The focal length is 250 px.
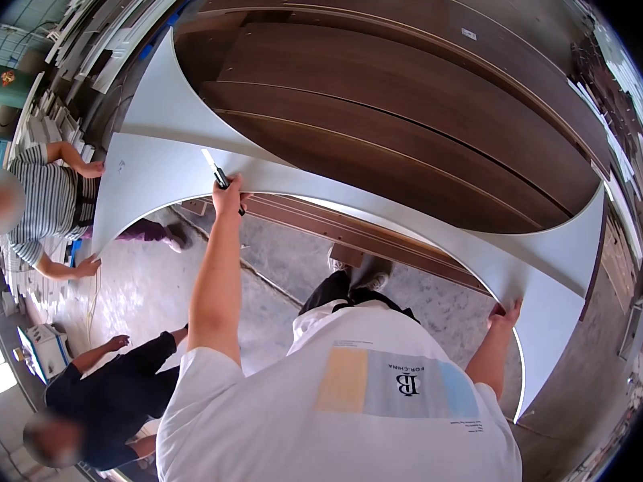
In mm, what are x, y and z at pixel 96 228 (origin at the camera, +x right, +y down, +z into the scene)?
(-892, -54, 678)

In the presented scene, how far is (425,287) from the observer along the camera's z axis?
58.44 inches

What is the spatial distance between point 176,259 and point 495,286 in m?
1.803

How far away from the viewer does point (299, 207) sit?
657 mm

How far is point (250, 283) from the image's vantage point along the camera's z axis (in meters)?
1.499

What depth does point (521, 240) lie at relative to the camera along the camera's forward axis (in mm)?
563

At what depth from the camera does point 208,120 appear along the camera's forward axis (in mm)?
594

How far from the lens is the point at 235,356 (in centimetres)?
34.4

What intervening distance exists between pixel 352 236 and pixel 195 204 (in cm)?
58.8

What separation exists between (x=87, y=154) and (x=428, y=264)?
2.496m

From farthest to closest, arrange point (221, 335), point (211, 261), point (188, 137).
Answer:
1. point (188, 137)
2. point (211, 261)
3. point (221, 335)

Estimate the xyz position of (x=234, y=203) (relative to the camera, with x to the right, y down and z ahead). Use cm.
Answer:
(-20.4, -9.0, 55.4)

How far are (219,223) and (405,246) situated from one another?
474mm

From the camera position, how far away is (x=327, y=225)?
0.689 metres

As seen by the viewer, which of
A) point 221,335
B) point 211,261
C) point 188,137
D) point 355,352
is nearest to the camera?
point 355,352

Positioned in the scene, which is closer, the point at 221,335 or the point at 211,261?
the point at 221,335

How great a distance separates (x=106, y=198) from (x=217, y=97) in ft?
1.867

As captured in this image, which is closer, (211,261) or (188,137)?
(211,261)

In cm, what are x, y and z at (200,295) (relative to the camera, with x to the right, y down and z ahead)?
(-22.1, 10.1, 40.7)

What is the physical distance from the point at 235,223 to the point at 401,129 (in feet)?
1.533

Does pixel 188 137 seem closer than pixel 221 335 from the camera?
No

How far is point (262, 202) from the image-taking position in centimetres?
67.1

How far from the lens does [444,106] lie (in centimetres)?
52.6
